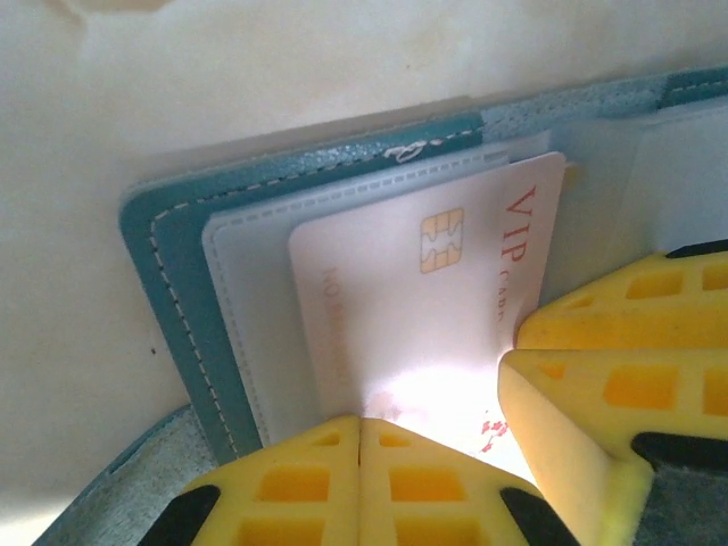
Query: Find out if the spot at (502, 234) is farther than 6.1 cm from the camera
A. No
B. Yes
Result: B. Yes
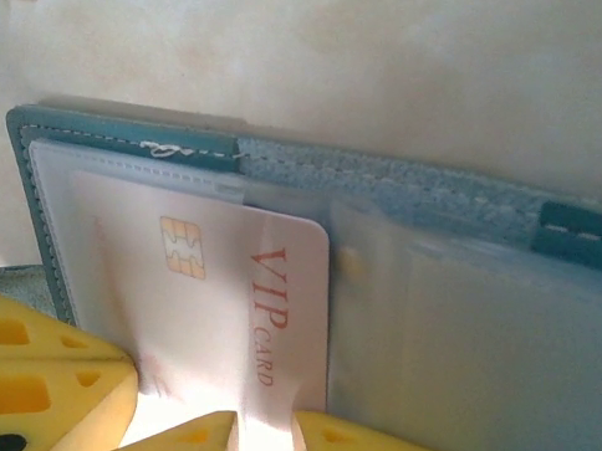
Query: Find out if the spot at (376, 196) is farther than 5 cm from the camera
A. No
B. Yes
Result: B. Yes
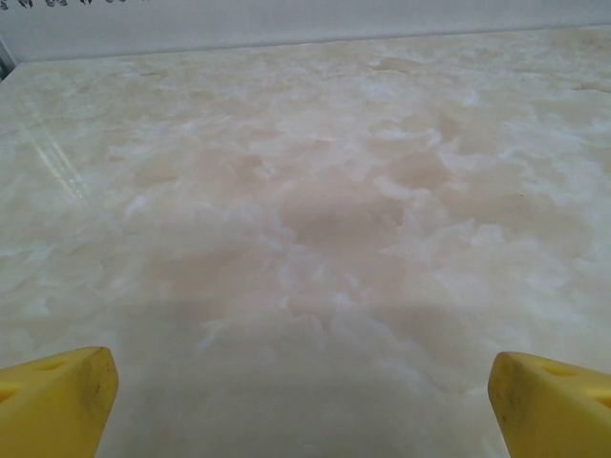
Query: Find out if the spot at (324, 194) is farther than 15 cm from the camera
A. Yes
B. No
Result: A. Yes
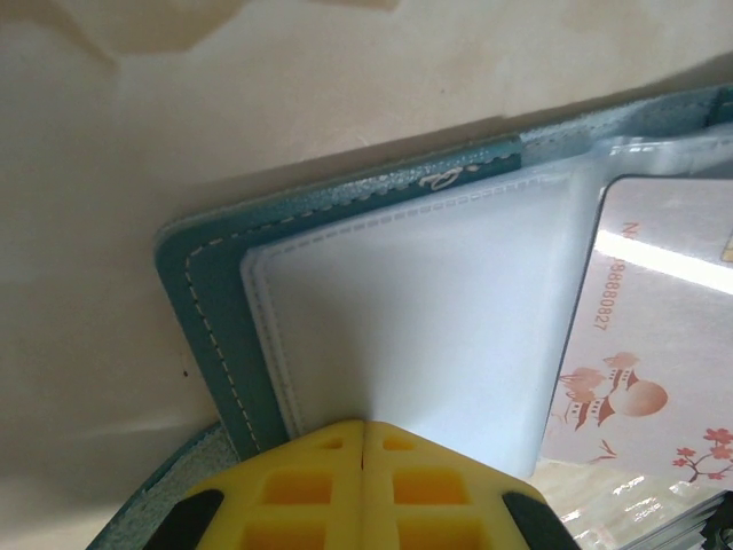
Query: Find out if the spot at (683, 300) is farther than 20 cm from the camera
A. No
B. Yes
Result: A. No
